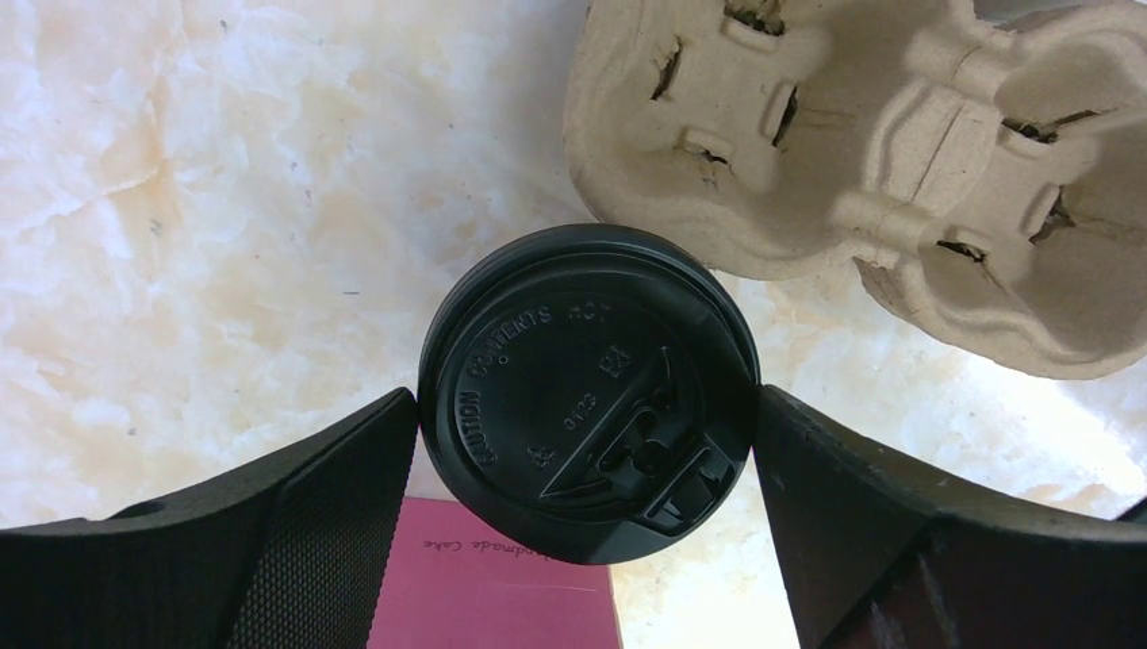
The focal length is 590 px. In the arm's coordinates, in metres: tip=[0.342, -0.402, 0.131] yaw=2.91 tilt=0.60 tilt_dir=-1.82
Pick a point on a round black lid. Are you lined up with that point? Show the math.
Round black lid: at (591, 372)
Going straight down, the gripper lands at: (583, 400)
Gap right in the picture ~ 0.003 m
Gap up in the picture ~ 0.010 m
Picture right, in the arm's axes = (cos(yaw), sin(yaw)) = (cos(2.91), sin(2.91)) = (-0.973, 0.230)
Picture up, in the arm's axes = (-sin(yaw), cos(yaw)) = (-0.230, -0.973)
Move = gap right * picture right + gap up * picture up = 0.003 * (-0.973, 0.230) + 0.010 * (-0.230, -0.973) = (-0.005, -0.009) m
Target = tip + move = (0.342, -0.402) + (-0.005, -0.009) = (0.337, -0.411) m
Distance to move = sqrt((-0.005)**2 + (-0.009)**2) = 0.010 m
Lined up (within 0.02 m)? 0.010 < 0.02, so yes
